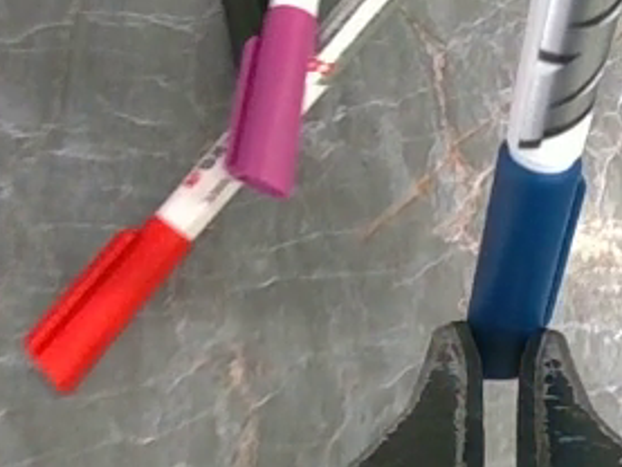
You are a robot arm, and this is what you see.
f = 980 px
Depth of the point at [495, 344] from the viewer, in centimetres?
14.1
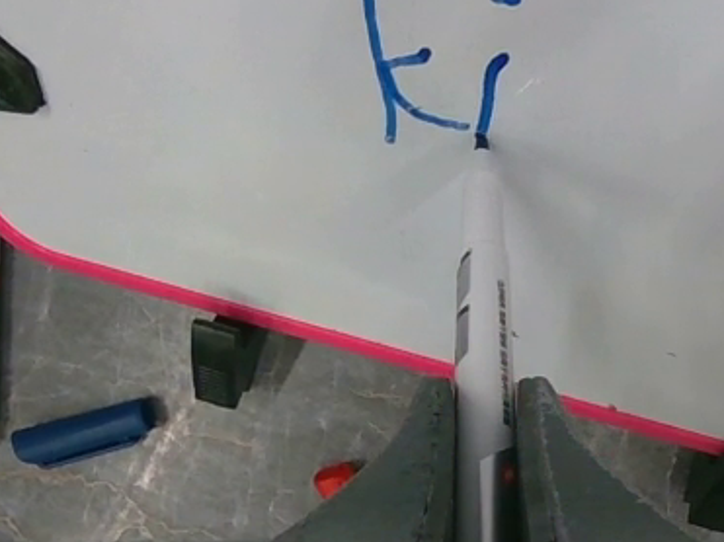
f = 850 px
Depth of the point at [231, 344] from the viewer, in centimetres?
24.9
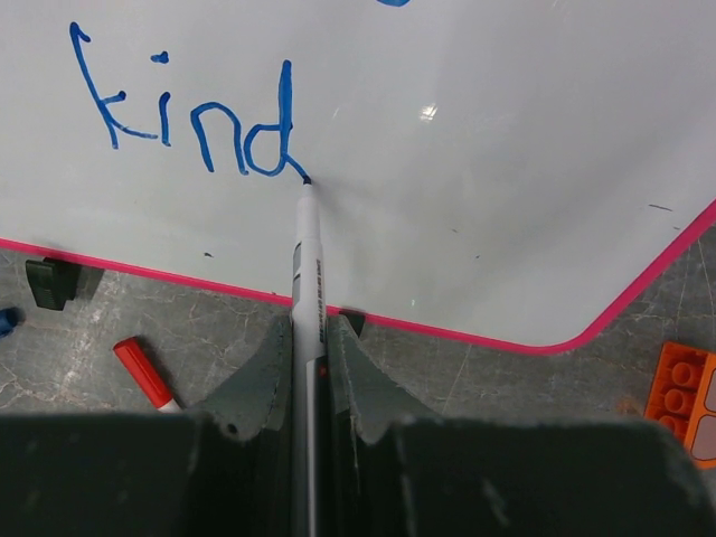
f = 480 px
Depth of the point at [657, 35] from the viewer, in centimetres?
14.1
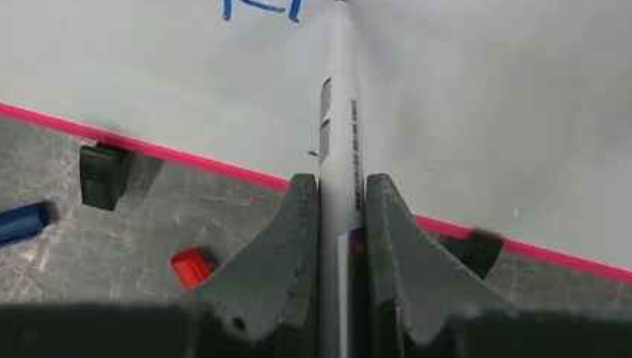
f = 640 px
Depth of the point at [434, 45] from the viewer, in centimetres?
18.9
